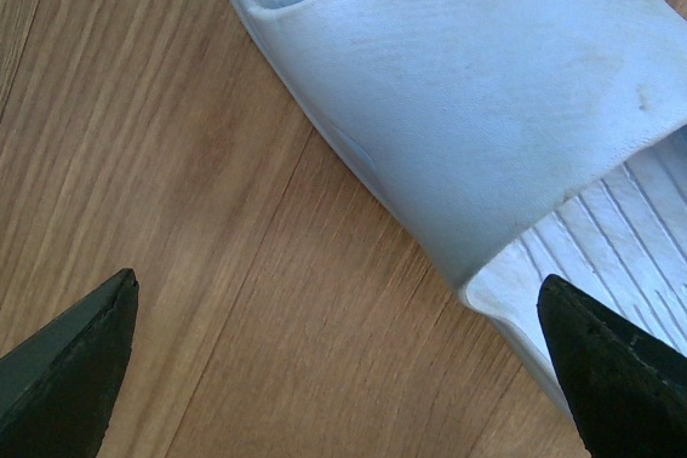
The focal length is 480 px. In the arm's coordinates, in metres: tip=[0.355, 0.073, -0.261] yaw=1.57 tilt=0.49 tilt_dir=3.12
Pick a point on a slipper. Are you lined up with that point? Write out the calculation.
Slipper: at (462, 33)
Going straight down, the gripper lands at: (319, 235)
Offset right in the picture ≈ 0.028 m
Offset up in the picture ≈ 0.055 m
Picture right, in the arm's axes = (cos(yaw), sin(yaw)) = (cos(1.57), sin(1.57)) = (0.001, 1.000)
Picture up, in the arm's axes = (-sin(yaw), cos(yaw)) = (-1.000, 0.001)
Move = offset right · picture right + offset up · picture up = 0.028 · (0.001, 1.000) + 0.055 · (-1.000, 0.001) = (-0.055, 0.028) m
New position = tip + move = (0.355, 0.073) + (-0.055, 0.028) = (0.300, 0.101) m
Distance to move = √((-0.055)² + 0.028²) = 0.062 m
Lined up (within 0.02 m)? 0.062 ≥ 0.02, so no
